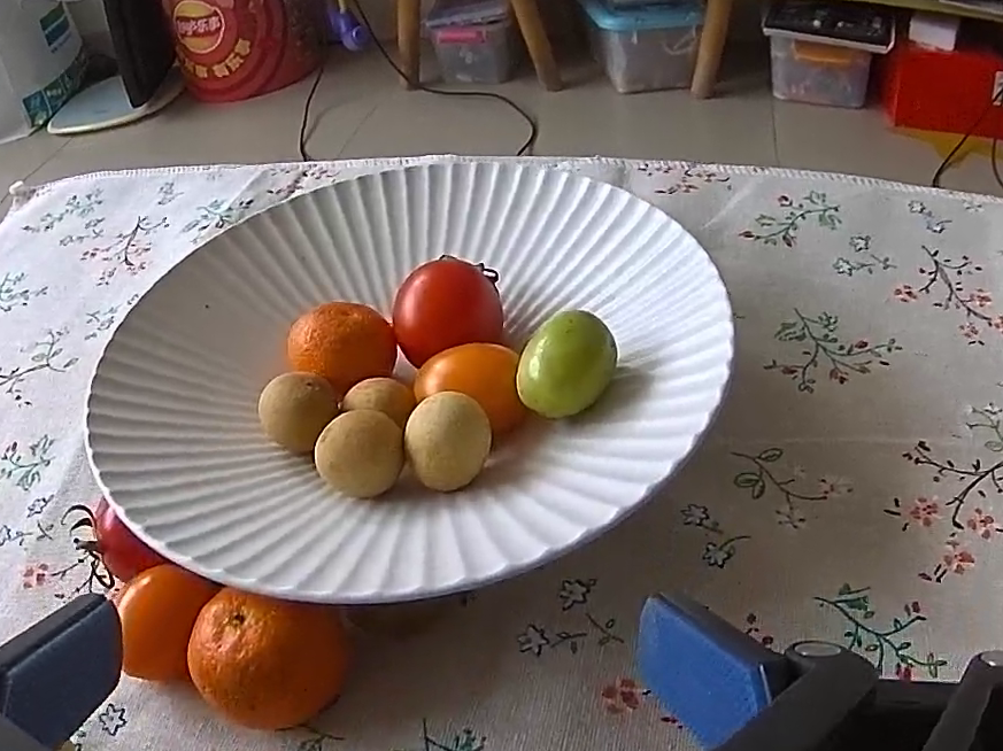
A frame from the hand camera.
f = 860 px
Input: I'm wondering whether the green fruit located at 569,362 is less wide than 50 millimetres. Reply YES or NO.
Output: YES
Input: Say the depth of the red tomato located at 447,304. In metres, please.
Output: approx. 0.280 metres
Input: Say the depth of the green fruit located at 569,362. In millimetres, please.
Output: approx. 241 millimetres
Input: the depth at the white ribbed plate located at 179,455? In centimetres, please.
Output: approx. 26.2 centimetres
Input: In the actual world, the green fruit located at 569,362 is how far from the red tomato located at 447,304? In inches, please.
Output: approx. 2.1 inches
